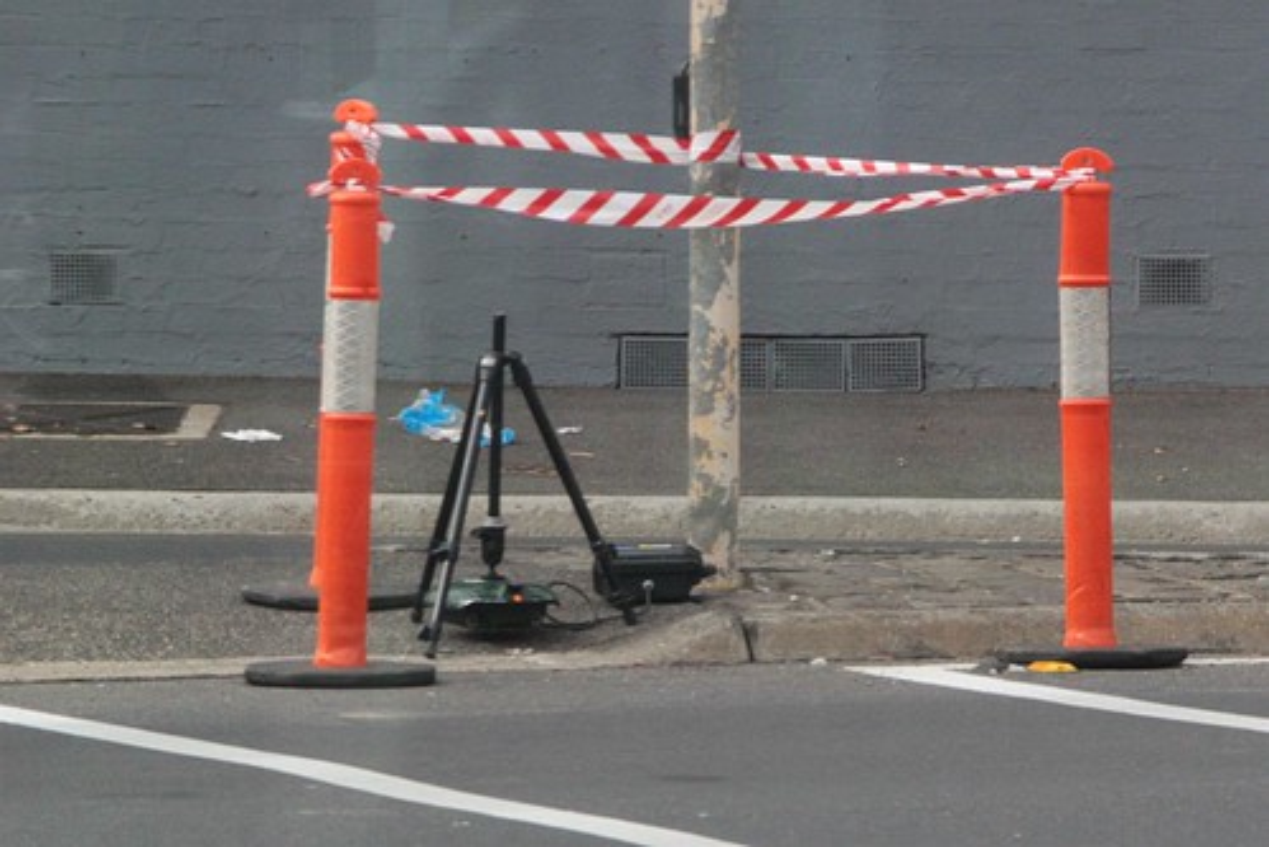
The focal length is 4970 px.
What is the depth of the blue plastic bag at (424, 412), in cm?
2821.9
